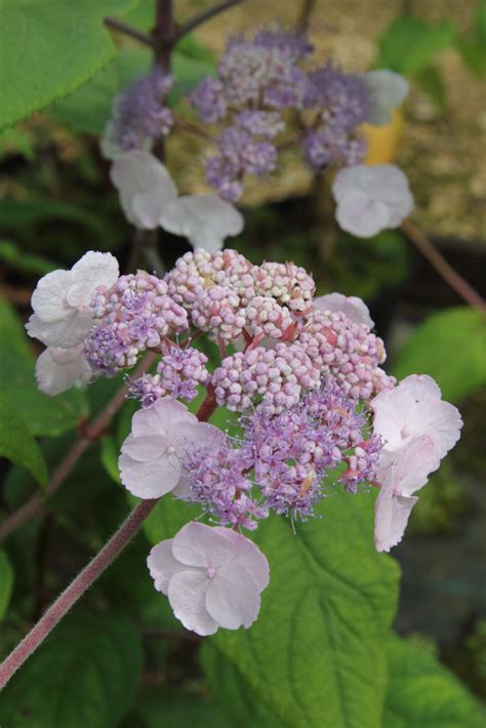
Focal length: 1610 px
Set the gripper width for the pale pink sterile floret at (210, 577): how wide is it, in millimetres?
Approx. 30 mm
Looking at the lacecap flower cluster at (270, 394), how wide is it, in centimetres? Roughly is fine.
Approx. 11 cm
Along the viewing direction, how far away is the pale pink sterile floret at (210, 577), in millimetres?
Approx. 393 mm
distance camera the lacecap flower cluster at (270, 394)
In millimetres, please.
Approx. 395 mm
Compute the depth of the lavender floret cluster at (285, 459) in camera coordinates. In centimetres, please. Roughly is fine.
Approx. 39 cm
